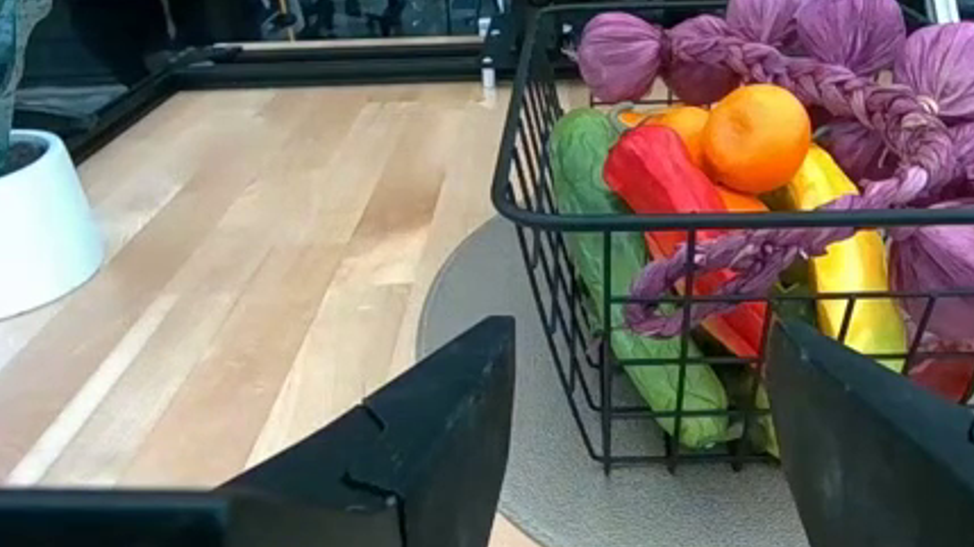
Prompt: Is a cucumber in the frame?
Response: Yes

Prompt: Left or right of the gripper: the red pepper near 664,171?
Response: Right

